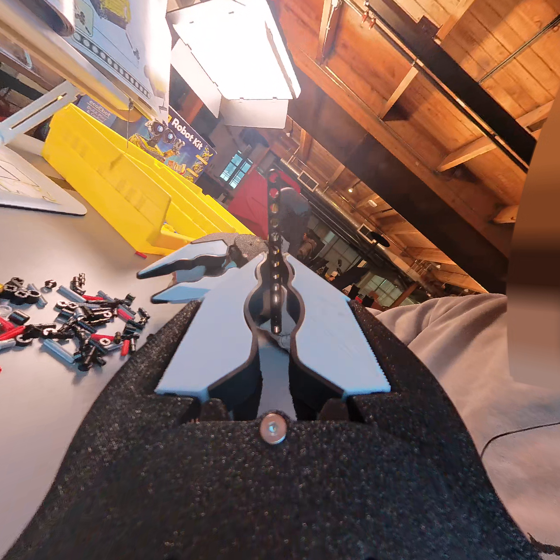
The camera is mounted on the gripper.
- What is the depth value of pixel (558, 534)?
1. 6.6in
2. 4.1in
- 1
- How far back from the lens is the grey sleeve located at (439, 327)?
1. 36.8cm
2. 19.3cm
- 1
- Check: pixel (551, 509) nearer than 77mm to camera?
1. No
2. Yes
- 1
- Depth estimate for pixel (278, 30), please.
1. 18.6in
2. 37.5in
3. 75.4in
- 1
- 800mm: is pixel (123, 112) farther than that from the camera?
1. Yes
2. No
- 2
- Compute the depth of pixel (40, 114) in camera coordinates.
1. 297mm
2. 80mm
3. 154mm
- 1
